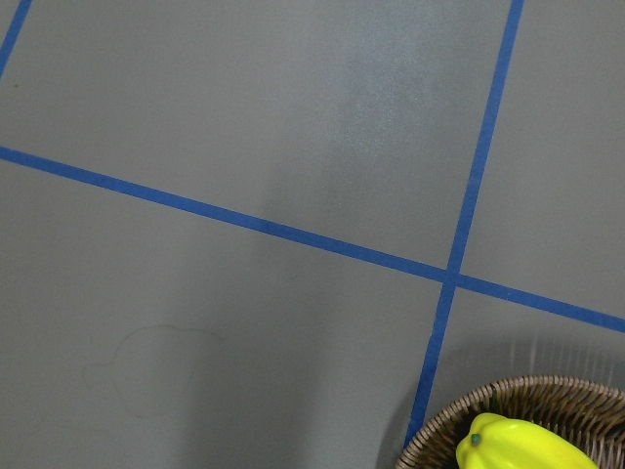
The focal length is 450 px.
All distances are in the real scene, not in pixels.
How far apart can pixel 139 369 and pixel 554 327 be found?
31.5cm

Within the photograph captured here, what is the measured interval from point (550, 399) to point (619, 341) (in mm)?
79

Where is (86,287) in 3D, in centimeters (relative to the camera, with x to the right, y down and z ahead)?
(-17.6, 4.3, 34.9)

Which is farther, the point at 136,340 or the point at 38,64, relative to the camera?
the point at 38,64

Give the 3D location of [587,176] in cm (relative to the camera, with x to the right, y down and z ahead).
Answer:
(21.5, -4.4, 35.2)

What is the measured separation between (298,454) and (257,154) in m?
0.23

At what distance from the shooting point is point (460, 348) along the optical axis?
1.109ft

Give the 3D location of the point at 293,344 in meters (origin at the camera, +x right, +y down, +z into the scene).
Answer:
(-0.015, 0.084, 0.341)

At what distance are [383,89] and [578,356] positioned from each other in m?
0.25

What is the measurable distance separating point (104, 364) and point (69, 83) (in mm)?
230

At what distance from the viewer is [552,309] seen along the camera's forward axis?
0.34 metres

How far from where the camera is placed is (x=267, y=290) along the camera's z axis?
0.35 meters

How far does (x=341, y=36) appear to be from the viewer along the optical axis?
37.2 centimetres

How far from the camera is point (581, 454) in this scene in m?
0.28

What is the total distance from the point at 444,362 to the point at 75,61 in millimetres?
384

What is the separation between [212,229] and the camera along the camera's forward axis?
0.35 m

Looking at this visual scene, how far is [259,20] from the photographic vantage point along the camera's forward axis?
1.234ft

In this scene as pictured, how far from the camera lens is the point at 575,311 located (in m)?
0.34

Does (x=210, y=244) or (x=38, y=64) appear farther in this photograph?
(x=38, y=64)

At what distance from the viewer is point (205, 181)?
35.9 cm

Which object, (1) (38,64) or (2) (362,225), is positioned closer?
(2) (362,225)
